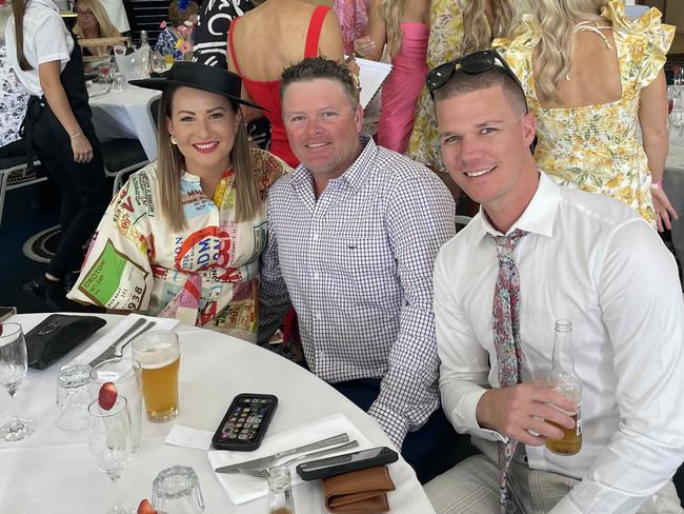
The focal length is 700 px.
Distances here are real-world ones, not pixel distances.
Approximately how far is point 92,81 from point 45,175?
2.63ft

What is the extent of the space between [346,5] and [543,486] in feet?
8.88

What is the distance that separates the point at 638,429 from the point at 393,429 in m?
0.58

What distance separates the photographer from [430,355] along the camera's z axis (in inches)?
67.7

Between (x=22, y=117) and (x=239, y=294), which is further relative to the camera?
(x=22, y=117)

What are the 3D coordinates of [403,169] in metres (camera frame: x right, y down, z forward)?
(0.17, -0.24, 1.88)

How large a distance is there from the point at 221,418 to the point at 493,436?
1.94 feet

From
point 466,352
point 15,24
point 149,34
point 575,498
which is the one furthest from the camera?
point 149,34

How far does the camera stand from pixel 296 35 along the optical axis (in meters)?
2.55

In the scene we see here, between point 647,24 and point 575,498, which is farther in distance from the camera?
point 647,24

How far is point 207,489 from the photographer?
1.16m

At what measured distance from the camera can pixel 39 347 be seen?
5.15 feet

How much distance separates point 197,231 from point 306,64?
580 mm

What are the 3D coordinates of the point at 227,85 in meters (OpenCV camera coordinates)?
(-0.33, -0.50, 2.04)

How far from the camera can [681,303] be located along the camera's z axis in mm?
1269

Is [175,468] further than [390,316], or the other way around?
[390,316]

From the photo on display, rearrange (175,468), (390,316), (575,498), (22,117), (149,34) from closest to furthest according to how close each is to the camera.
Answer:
(175,468)
(575,498)
(390,316)
(22,117)
(149,34)

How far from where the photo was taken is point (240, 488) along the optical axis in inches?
44.9

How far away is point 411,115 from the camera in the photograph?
3207 millimetres

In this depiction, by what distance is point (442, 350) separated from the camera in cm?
166

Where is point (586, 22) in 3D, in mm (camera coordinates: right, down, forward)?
(737, -706, 2100)

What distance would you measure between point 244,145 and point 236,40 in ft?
2.51

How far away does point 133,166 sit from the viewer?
4.42 meters
